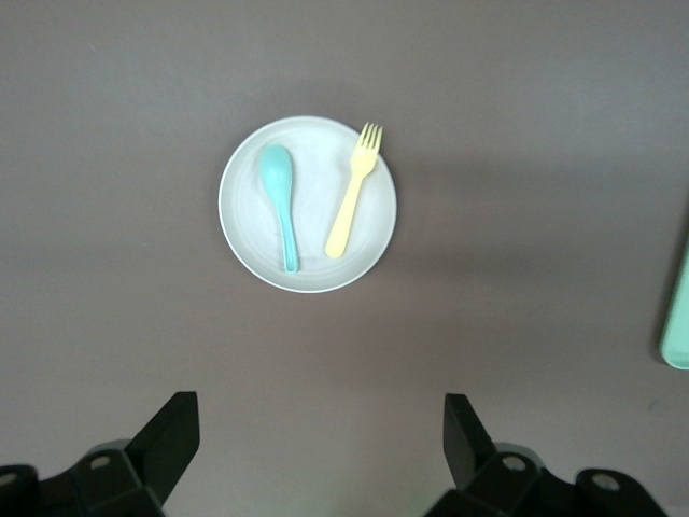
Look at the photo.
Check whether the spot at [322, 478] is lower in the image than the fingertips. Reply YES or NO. YES
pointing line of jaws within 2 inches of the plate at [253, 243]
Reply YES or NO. NO
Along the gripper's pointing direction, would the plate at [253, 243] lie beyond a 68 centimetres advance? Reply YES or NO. NO
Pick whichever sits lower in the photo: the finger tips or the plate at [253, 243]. the finger tips
